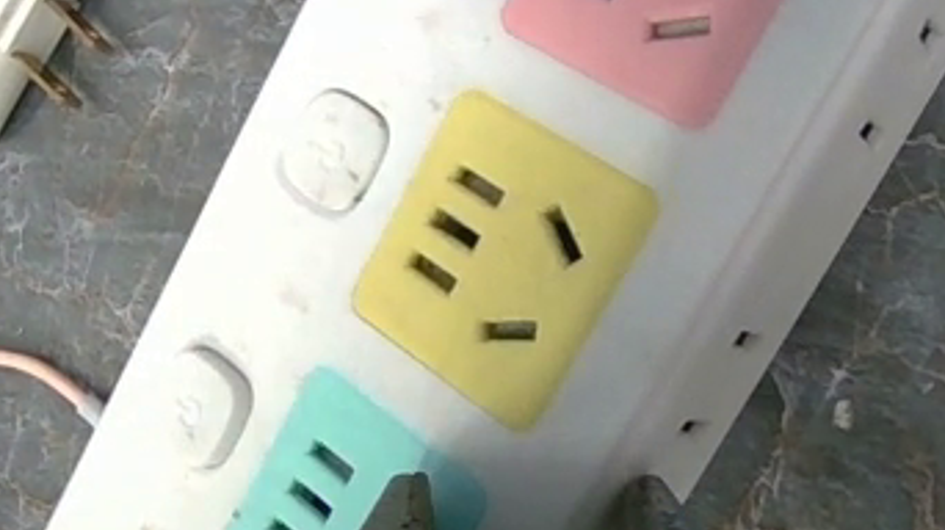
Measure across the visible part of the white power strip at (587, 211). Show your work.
Physical size ≈ 8.0 cm
Edges: (291, 32), (788, 332)
Size in pixels = sqrt((788 - 291)^2 + (332 - 32)^2) = 581 px
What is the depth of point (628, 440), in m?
0.14
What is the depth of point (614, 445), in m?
0.14
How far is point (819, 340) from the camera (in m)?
0.16
